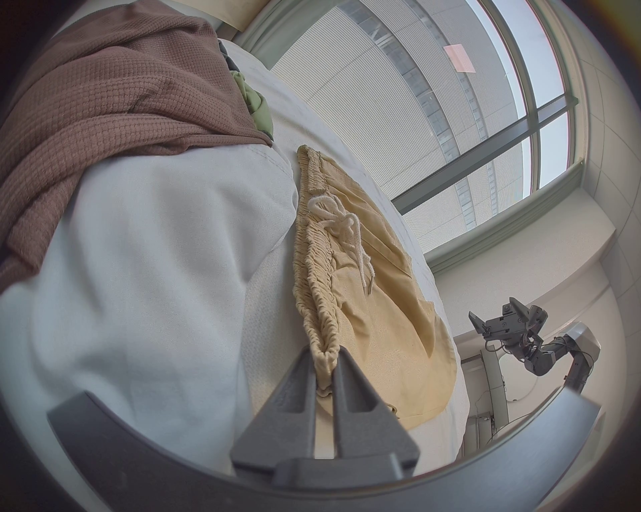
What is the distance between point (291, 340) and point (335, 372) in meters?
0.051

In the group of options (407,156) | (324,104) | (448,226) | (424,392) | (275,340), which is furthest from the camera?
(448,226)

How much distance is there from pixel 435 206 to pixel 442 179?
0.295 metres

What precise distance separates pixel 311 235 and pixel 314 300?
0.192 ft

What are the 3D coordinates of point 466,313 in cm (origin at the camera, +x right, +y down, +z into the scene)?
(165.1, 64.7, 154.6)

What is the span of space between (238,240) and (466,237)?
83.81 inches

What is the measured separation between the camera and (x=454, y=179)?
3.565 ft

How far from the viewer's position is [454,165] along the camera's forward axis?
3.512 ft

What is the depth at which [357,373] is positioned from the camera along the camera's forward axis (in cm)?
6.3

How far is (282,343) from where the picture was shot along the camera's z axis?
0.103 metres

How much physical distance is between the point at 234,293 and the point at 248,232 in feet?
0.097

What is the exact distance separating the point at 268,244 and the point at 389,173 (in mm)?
1377

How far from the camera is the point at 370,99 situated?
0.809 meters

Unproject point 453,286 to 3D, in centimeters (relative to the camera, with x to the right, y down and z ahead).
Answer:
(158.6, 36.6, 172.9)

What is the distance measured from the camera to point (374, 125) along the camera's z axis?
937 millimetres

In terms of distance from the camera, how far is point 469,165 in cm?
98.9

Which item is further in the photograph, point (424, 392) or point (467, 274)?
point (467, 274)

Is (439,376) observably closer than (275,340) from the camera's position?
No

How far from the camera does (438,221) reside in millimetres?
1499

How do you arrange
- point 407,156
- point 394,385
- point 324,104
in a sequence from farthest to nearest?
point 407,156 → point 324,104 → point 394,385

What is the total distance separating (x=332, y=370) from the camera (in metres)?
0.068

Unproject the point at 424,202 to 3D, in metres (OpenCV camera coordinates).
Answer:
(0.899, -0.459, 1.328)

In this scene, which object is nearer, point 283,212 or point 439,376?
point 283,212
